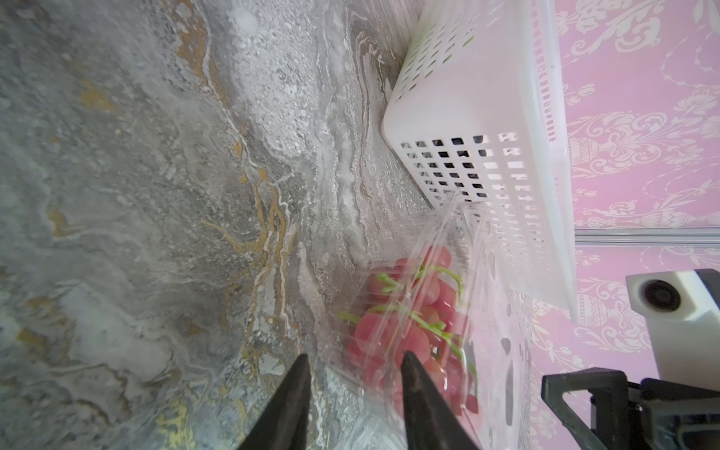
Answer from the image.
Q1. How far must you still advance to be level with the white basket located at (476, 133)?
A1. 8.5 cm ahead.

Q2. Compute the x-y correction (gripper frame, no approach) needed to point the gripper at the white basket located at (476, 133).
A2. The gripper should go 6.7 cm right and 6.5 cm up.

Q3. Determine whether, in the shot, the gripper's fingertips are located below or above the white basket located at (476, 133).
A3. In the shot, the gripper's fingertips are below the white basket located at (476, 133).

